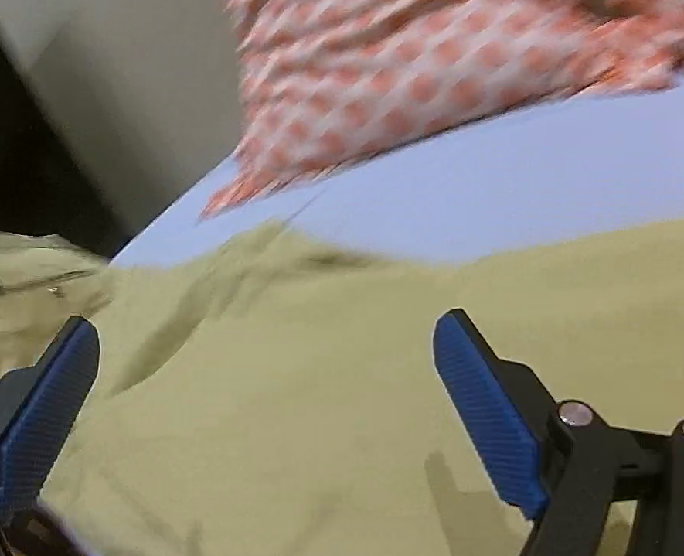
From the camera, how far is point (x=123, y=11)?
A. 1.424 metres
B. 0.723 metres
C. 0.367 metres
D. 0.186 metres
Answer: B. 0.723 metres
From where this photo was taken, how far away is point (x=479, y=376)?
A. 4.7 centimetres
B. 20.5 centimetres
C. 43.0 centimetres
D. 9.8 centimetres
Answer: D. 9.8 centimetres
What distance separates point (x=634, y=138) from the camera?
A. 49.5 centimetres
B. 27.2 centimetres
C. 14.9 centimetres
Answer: B. 27.2 centimetres
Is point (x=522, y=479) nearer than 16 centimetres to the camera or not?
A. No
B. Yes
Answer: B. Yes
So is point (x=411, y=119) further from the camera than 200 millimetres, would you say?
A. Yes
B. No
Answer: A. Yes
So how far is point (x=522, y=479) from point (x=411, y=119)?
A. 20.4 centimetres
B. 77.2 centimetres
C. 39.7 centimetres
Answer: C. 39.7 centimetres
